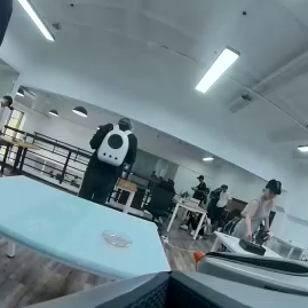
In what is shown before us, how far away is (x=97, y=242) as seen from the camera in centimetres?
70.0

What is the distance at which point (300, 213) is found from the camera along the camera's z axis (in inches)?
136.17

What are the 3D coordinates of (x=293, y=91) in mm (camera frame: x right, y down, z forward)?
(2392, -1226, 2543)

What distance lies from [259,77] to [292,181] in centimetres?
317.4

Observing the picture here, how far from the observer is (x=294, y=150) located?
4078 millimetres

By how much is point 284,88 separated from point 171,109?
2.270 meters

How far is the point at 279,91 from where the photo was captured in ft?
8.974

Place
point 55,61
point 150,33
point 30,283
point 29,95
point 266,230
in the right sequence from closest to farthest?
point 30,283 → point 266,230 → point 150,33 → point 55,61 → point 29,95

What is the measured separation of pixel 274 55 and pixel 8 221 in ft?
11.276

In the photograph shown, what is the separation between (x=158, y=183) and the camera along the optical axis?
3.559m

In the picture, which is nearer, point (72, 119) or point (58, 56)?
point (58, 56)

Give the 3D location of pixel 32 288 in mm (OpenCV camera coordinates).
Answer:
(-919, 925, 882)

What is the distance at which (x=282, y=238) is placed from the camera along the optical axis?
3.645 meters

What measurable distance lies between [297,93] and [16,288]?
4391 mm

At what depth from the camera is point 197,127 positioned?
3.897 m

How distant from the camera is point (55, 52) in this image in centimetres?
368.5

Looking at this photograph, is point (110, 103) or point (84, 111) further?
point (84, 111)
